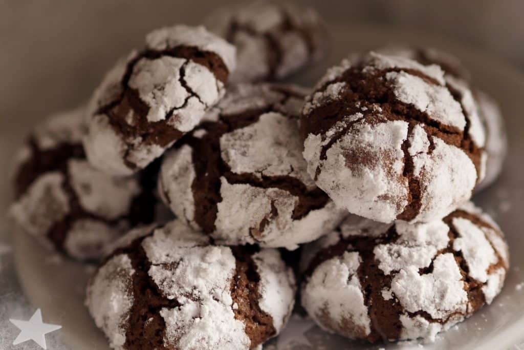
Query: Straight-line distance, the spot at pixel 263,199 to the chocolate crinkle cookie at 403,275, in millimetres?
Result: Approximately 36 millimetres.
Query: what is distance of the chocolate crinkle cookie at 403,275 to the camera
Answer in millimetres.
Result: It's roughly 187 millimetres from the lens.
Query: Estimate depth: the spot at pixel 380,230. Answer in millimetres.
Result: It's 196 millimetres away.
Query: Along the viewing direction, how far away is the spot at pixel 229,29, in millimetres?
Result: Maybe 243 millimetres.
